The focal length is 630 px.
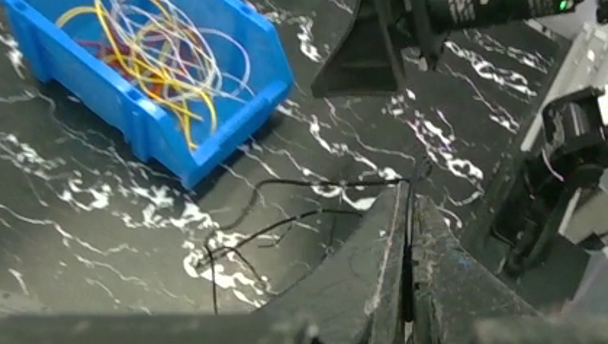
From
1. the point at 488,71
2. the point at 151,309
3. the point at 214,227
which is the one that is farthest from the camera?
the point at 488,71

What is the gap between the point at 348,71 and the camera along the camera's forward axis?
467 millimetres

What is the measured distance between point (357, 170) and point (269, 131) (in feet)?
0.344

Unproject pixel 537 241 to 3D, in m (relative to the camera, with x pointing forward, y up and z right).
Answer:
(0.662, -0.077, 0.255)

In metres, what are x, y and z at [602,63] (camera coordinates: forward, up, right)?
(0.819, 0.151, 0.420)

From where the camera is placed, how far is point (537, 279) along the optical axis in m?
0.659

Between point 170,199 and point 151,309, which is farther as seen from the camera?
point 170,199

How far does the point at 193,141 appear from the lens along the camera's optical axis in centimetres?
67.6

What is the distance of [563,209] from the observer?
2.188 feet

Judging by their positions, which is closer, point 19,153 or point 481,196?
point 19,153

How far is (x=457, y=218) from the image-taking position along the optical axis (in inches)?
26.78

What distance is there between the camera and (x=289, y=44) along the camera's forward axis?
2.485 ft

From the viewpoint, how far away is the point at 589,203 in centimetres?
68.9

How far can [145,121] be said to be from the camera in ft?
1.903

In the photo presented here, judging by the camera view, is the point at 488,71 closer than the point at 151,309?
No

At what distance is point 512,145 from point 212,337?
0.748m

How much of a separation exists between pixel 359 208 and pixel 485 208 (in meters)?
0.146

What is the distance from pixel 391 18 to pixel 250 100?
0.250 m

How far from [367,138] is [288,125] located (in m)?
0.090

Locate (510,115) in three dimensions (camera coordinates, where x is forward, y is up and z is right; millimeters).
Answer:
(761, 70, 260)

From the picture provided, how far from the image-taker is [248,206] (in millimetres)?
654

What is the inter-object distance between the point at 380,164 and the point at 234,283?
0.203 meters

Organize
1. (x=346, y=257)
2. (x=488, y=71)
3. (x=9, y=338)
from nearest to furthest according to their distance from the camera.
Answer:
1. (x=9, y=338)
2. (x=346, y=257)
3. (x=488, y=71)
